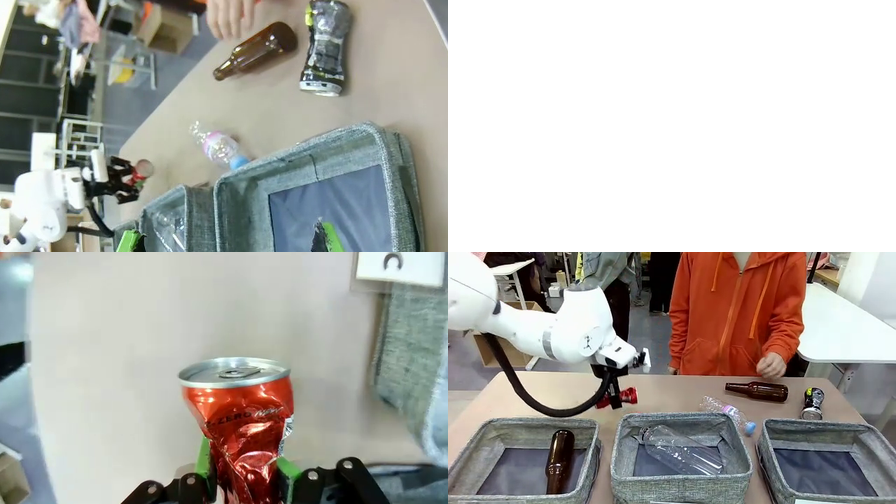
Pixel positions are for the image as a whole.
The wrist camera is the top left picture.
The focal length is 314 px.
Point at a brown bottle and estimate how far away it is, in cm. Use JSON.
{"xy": [254, 47], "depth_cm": 48.6}
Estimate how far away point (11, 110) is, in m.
4.732
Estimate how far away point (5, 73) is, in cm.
470.8
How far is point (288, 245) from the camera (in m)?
0.453
